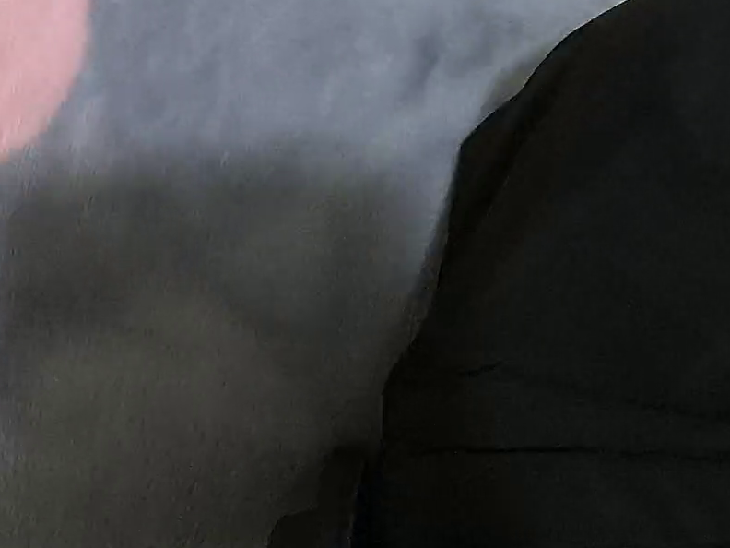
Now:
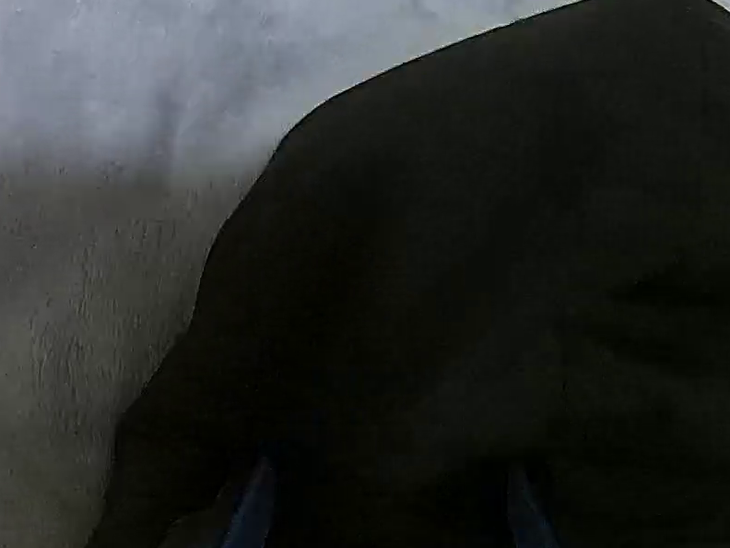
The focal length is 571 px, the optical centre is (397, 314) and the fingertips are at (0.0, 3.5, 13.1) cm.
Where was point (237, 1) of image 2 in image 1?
out of view
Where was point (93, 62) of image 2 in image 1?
[361, 6]
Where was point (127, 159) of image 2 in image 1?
[395, 93]
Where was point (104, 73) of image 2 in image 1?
[372, 18]
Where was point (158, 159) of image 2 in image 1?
[421, 96]
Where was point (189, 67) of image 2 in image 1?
[444, 24]
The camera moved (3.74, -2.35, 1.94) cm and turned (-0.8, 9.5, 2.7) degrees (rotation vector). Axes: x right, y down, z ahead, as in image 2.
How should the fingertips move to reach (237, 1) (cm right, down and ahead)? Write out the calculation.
Same point in image 1: out of view, so can't triangulate
Depth ≈ 13.7 cm
Right of the camera ≈ -4.5 cm
Down from the camera ≈ -8.7 cm
From the fingertips = (right, down, depth) - fingertips = (-4.5, -8.7, 13.7) - (0.0, 3.5, 13.1) = (-4.5, -12.2, 0.6) cm
Between the fingers? no
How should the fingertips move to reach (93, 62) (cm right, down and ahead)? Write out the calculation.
Same point in image 1: (361, 6)
Lens distortion: too large to triangulate
Depth ≈ 11.3 cm
Right of the camera ≈ -7.3 cm
Down from the camera ≈ -6.1 cm
From the fingertips = (right, down, depth) - fingertips = (-7.3, -6.1, 11.3) - (0.0, 3.5, 13.1) = (-7.3, -9.6, -1.8) cm
Between the fingers? no
